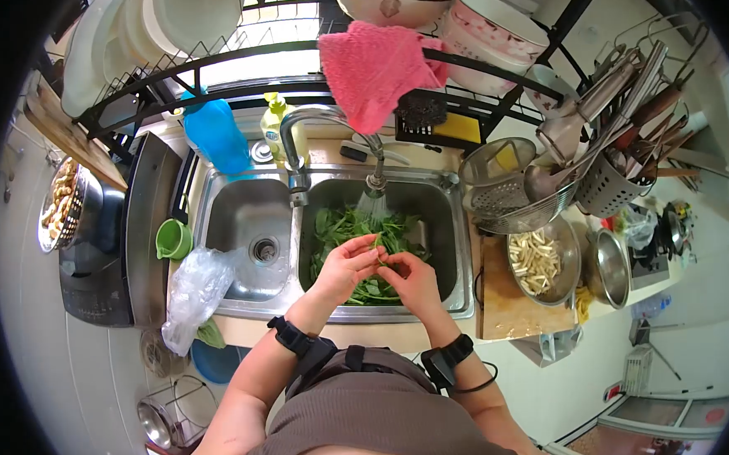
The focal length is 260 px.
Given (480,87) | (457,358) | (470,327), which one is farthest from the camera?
(470,327)

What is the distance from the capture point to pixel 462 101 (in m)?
0.503

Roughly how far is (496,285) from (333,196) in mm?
564

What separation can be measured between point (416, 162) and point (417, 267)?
0.394 metres

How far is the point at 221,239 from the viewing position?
753mm

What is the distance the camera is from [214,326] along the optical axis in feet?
1.745

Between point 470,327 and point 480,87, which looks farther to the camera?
point 470,327

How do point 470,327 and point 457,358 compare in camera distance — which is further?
point 470,327

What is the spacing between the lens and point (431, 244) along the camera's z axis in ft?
2.592

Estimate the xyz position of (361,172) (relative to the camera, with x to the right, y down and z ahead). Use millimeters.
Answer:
(-10, -154, 703)

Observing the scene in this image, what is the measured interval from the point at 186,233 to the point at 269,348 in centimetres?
44.1

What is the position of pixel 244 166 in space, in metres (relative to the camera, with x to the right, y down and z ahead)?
(-0.335, -0.172, 0.646)

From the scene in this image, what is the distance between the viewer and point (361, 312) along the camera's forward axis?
56.5cm

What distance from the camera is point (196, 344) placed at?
3.339 feet

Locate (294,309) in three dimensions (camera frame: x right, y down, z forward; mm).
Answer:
(-109, 124, 368)

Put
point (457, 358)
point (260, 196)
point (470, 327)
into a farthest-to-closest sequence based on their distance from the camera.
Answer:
point (260, 196)
point (470, 327)
point (457, 358)

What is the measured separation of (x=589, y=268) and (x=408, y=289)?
2.394ft

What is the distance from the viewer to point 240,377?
0.301 metres

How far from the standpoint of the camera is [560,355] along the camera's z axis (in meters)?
0.656

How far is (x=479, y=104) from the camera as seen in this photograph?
1.660 ft

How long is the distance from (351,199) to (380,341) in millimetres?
485

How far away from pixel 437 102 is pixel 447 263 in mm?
427

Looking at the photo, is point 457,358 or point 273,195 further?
point 273,195
